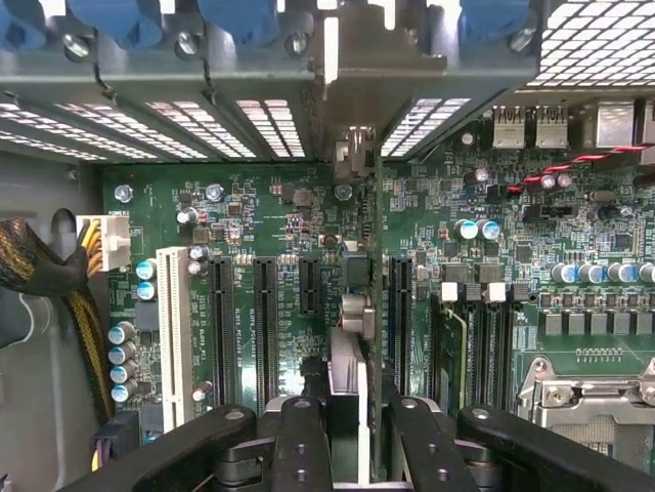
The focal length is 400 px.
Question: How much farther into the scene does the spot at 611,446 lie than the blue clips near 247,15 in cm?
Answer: About 12.6 cm.

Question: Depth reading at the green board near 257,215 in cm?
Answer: About 18.4 cm.

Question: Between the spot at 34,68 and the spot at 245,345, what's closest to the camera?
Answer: The spot at 34,68.

